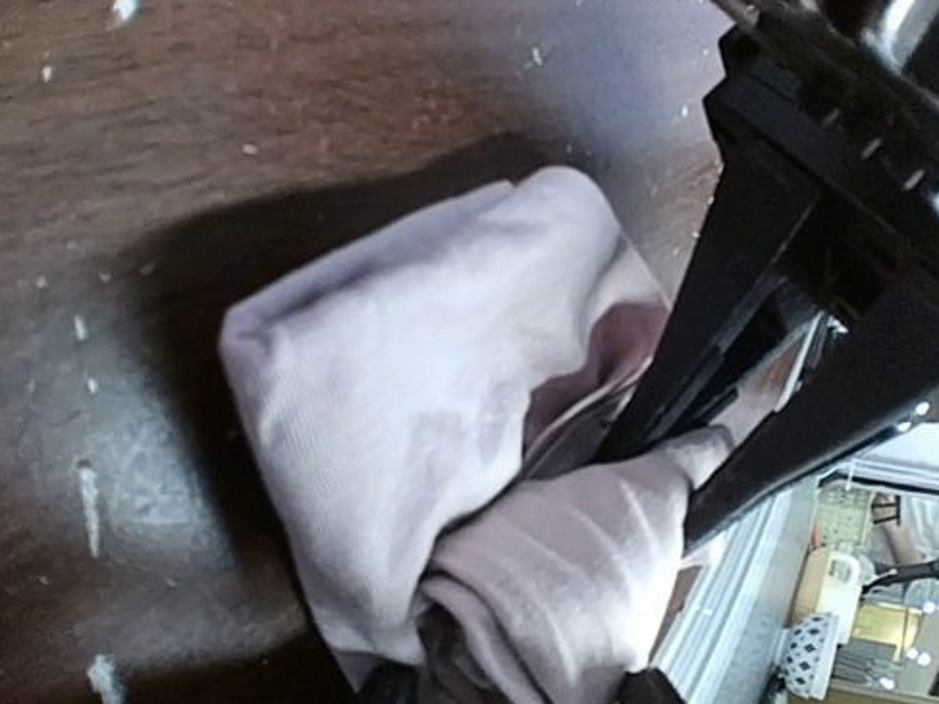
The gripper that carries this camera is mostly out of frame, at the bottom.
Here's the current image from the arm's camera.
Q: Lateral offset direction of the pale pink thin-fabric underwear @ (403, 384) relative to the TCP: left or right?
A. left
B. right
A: A
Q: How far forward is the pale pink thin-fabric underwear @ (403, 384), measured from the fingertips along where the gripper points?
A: 1.1 centimeters
